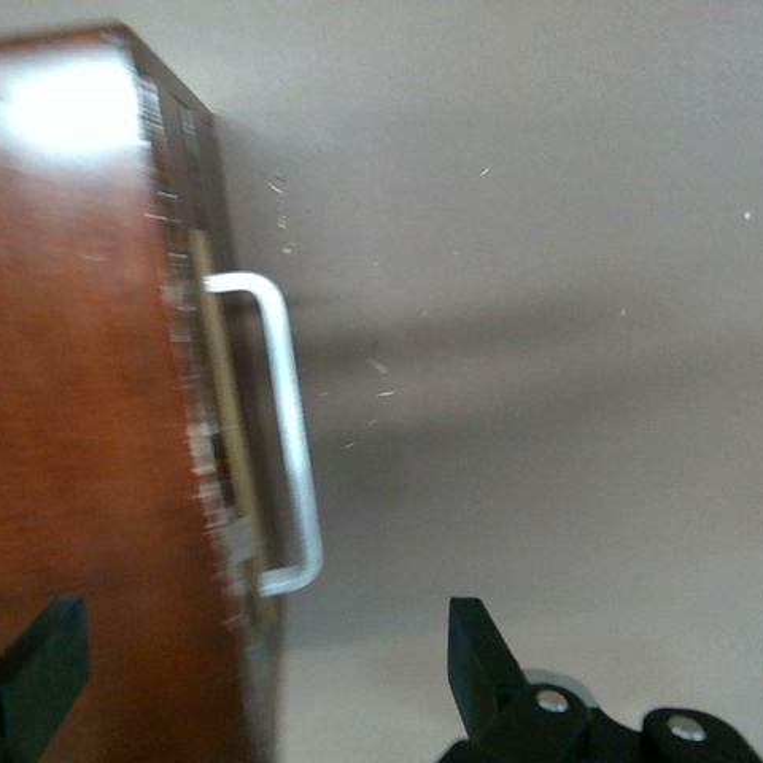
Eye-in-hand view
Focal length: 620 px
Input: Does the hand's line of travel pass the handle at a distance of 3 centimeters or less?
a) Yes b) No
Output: b)
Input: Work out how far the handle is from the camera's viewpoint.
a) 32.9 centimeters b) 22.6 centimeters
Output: a)
